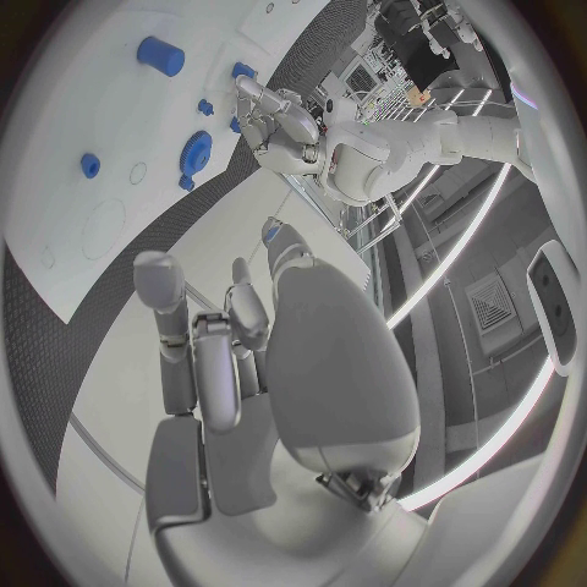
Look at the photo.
lens-to-spot at pixel <170, 162> distance	16.3 cm
the spot at pixel <283, 208> or the spot at pixel <176, 199> farther away	the spot at pixel <283, 208>
estimated depth of the spot at pixel <243, 153>	38.9 cm
distance between the spot at pixel <170, 162> and the spot at pixel <243, 153>	28.5 cm
the spot at pixel <226, 151> depth	29.6 cm
